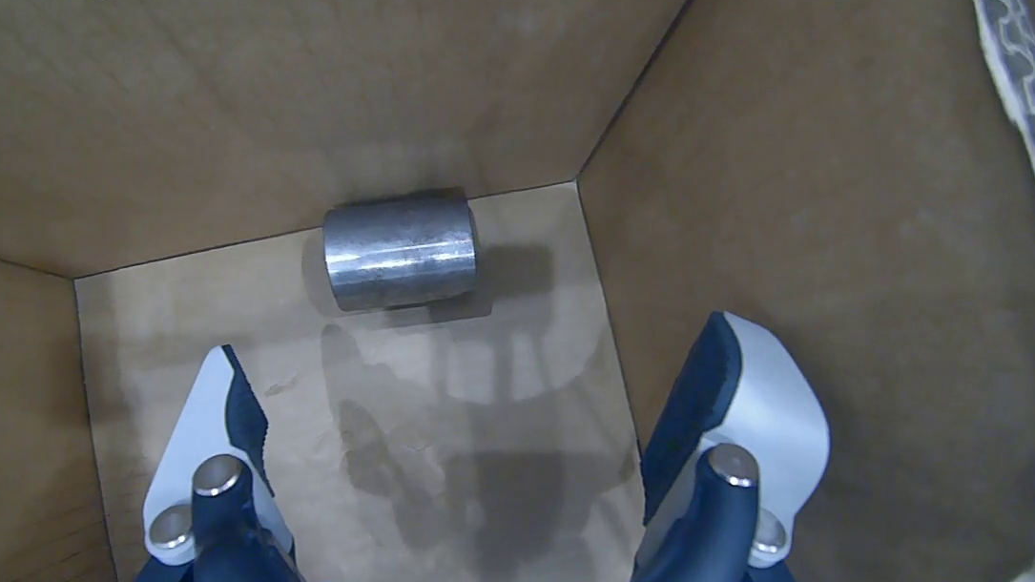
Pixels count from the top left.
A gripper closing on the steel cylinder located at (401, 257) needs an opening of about 2.0 inches.
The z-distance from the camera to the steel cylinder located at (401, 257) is 6.2 inches.
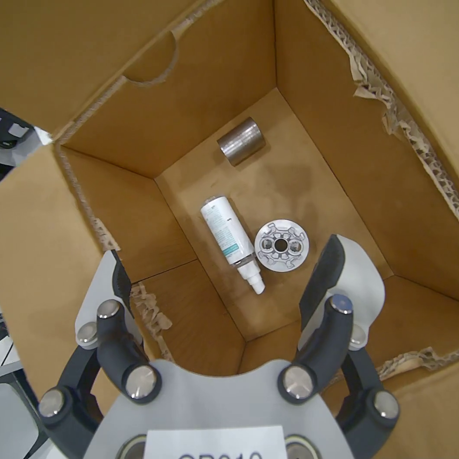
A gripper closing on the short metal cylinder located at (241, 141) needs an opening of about 2.1 inches.
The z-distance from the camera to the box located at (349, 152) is 7.6 inches.
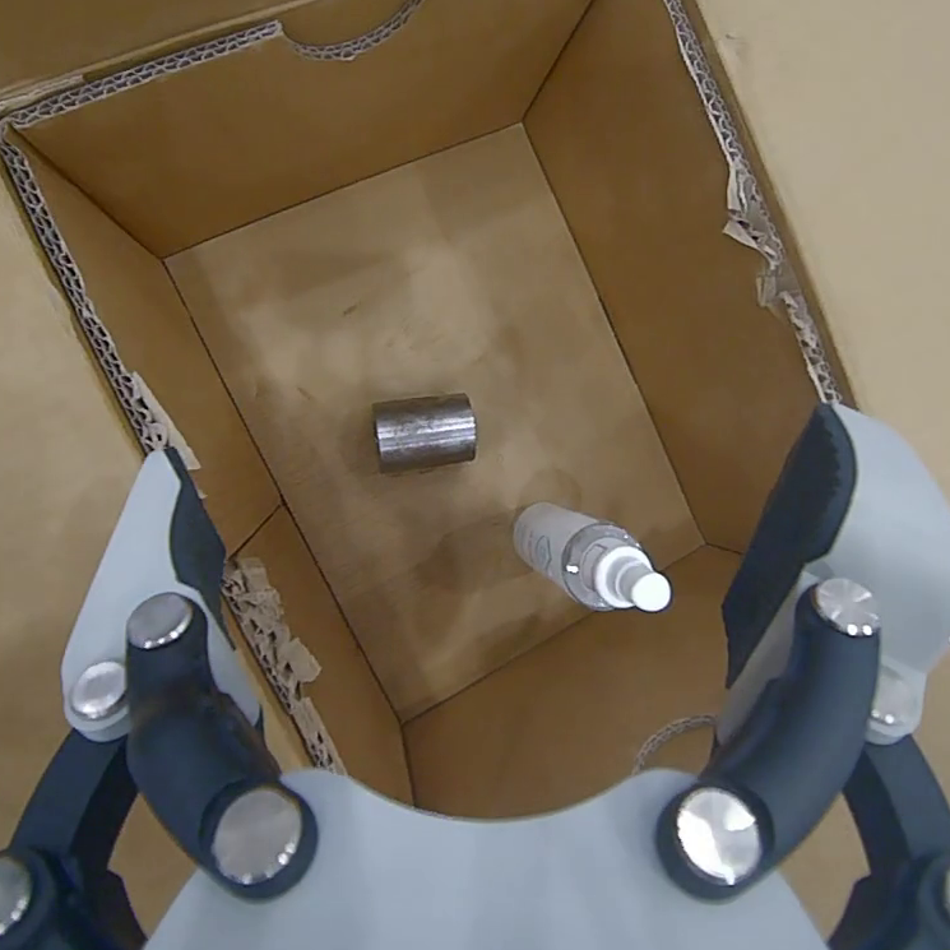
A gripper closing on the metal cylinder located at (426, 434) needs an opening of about 2.1 inches.
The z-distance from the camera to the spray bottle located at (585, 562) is 10.3 inches.
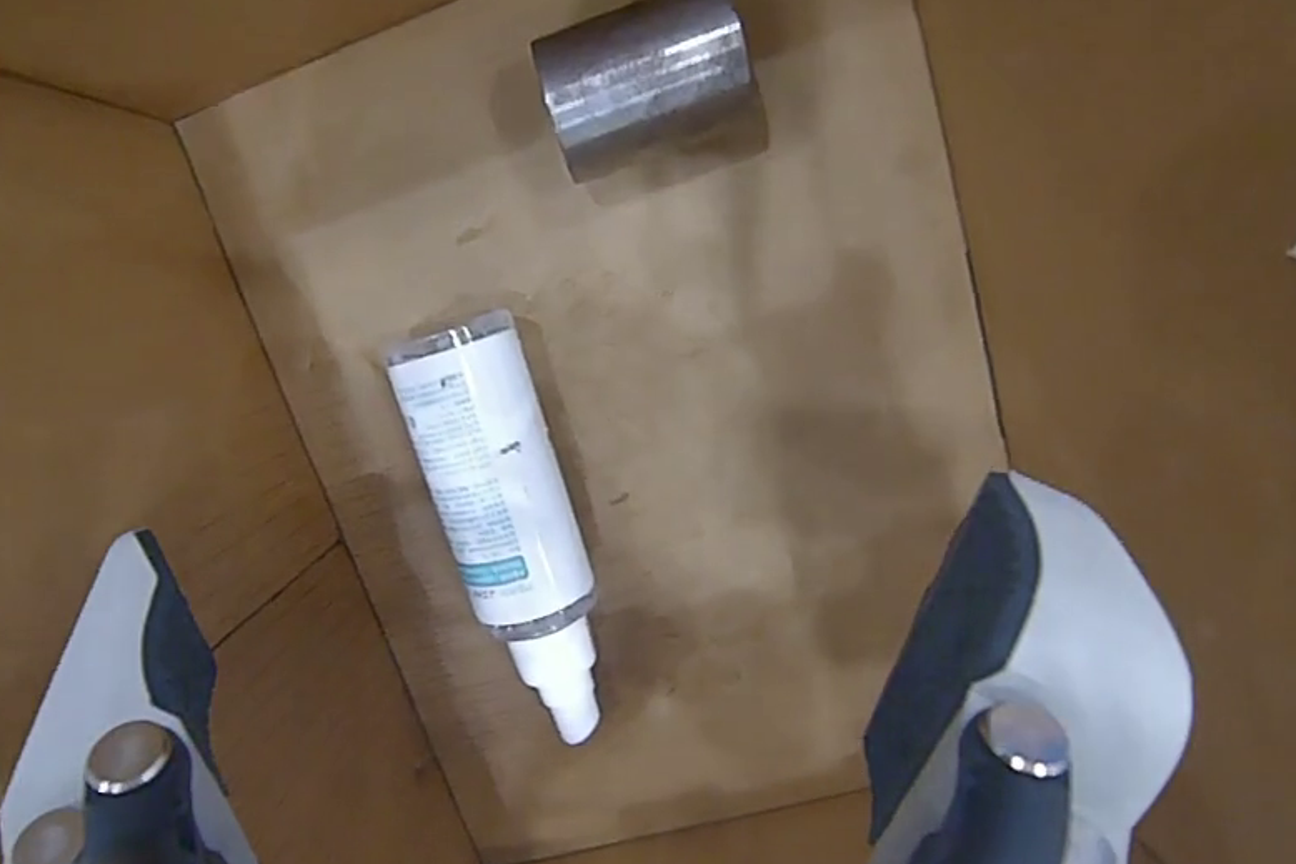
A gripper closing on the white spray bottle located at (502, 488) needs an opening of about 1.5 inches.
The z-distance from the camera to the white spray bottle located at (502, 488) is 9.1 inches.
